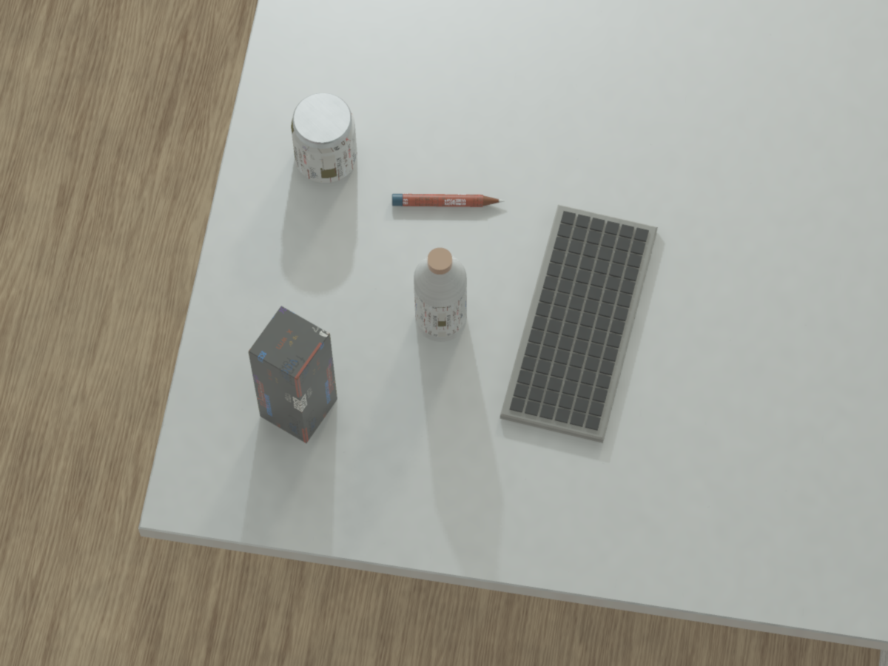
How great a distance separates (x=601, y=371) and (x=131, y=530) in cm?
110.8

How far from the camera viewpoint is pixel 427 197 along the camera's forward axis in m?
3.320

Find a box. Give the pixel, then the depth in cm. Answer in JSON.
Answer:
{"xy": [293, 374], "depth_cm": 302.3}

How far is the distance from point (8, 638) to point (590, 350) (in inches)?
47.84

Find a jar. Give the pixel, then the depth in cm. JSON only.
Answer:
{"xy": [324, 138], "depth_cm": 325.8}

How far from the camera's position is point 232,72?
173.03 inches

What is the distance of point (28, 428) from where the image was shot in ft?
13.533

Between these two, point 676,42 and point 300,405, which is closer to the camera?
point 300,405

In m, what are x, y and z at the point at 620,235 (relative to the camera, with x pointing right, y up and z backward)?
(0.223, 0.123, -3.296)

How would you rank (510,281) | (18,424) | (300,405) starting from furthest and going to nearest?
(18,424) > (510,281) > (300,405)

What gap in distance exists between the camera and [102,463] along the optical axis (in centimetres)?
409.9

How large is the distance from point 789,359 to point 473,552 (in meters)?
0.469

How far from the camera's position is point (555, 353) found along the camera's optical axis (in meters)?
3.230

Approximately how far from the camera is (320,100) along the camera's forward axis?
3.280m

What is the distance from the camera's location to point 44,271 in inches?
166.97

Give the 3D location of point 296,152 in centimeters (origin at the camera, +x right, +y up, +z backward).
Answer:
(-18.7, 22.9, -331.1)

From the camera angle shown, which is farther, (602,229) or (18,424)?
(18,424)

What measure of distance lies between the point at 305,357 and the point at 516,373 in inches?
12.32

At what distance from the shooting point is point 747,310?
326.8 cm
